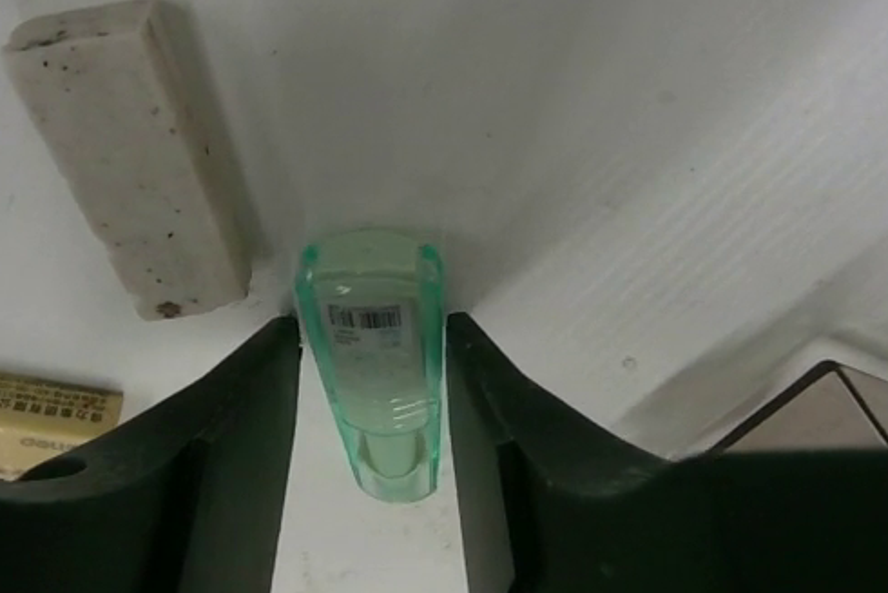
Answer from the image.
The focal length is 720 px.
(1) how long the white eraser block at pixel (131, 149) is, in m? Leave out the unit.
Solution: 0.055
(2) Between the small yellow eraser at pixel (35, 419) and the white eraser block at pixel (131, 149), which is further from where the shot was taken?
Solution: small yellow eraser
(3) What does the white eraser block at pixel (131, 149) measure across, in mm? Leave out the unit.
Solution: 23
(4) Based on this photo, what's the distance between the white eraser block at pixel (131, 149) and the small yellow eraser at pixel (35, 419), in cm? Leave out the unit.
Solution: 7.6
